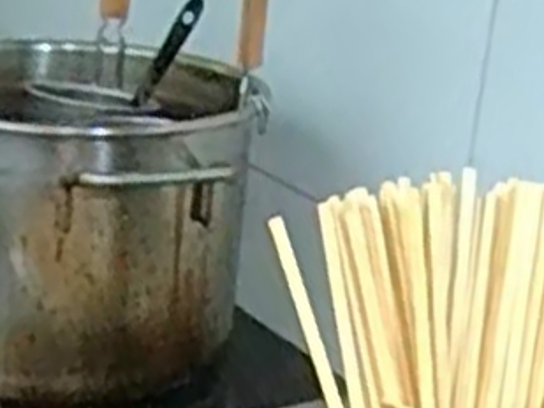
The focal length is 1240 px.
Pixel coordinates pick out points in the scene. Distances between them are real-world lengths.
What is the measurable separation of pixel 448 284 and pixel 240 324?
60.5 centimetres

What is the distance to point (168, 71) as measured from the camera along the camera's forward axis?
3.266 ft

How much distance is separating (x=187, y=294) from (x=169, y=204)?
81 millimetres

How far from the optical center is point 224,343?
1.043 m

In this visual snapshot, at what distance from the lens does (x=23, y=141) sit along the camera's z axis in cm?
84.7

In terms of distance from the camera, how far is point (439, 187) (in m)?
0.482

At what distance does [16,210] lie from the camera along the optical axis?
0.874 metres

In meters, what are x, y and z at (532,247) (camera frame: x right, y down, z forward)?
(0.100, 0.017, 0.485)

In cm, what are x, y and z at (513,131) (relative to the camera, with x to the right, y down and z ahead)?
(18.5, -5.6, 96.1)

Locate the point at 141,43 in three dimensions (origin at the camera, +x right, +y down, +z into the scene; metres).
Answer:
(-0.118, -0.146, 1.112)

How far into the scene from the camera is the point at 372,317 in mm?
460

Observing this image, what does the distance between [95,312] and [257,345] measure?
0.238 meters

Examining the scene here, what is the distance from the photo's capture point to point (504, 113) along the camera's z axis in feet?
3.129

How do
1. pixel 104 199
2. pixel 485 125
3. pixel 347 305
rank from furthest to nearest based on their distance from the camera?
pixel 485 125 > pixel 104 199 > pixel 347 305

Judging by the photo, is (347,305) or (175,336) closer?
(347,305)

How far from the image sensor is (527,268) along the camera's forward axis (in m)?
0.484

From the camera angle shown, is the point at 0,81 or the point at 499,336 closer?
the point at 499,336

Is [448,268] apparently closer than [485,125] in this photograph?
Yes

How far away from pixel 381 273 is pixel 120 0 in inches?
26.08

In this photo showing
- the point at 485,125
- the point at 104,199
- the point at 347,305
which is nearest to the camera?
the point at 347,305

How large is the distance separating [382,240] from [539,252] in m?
0.063

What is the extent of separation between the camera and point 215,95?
3.381ft

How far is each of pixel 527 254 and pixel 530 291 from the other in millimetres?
14
